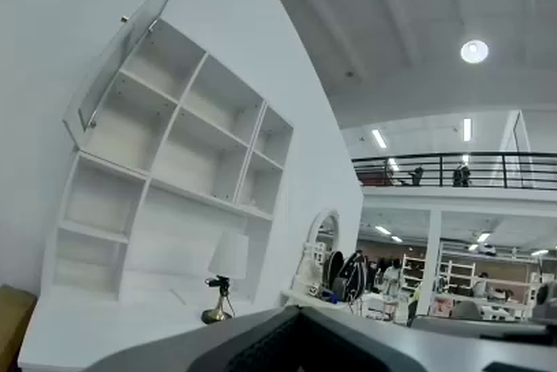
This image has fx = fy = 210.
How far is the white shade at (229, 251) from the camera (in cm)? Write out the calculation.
Physical size ≈ 18.3 cm
Opposite edges: (226, 276), (233, 231)
Apparent size = √((233 - 226)² + (276 - 231)²) = 46 px
Distance from the camera = focal length × physical size / apparent size = 210 × 18.3 / 46 = 83.5 cm
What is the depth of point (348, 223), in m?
2.673
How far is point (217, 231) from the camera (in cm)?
123.1
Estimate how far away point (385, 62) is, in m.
4.885
